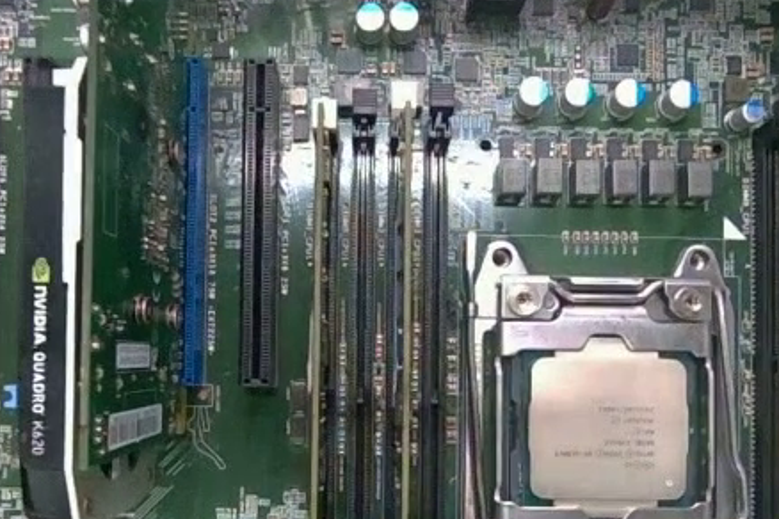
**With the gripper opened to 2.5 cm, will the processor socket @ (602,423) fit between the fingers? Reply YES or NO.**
NO

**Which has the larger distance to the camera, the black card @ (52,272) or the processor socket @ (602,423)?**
processor socket

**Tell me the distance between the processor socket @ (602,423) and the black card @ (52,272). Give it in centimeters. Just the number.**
14.0

